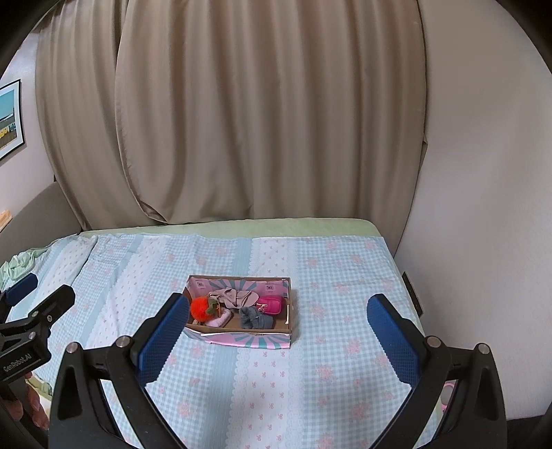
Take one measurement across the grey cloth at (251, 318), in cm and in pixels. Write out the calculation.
Physical span: about 8.6 cm
Edges: (239, 318), (272, 318)
Apparent span = 272 - 239 = 33 px
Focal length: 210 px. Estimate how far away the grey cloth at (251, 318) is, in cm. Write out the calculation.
Distance = focal length * physical span / apparent span = 210 * 8.6 / 33 = 54.7 cm
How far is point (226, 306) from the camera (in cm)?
59.1
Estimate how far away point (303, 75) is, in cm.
63.1
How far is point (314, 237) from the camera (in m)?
0.84
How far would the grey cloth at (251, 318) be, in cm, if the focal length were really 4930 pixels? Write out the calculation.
Distance = focal length * physical span / apparent span = 4930 * 8.6 / 33 = 1284.8 cm
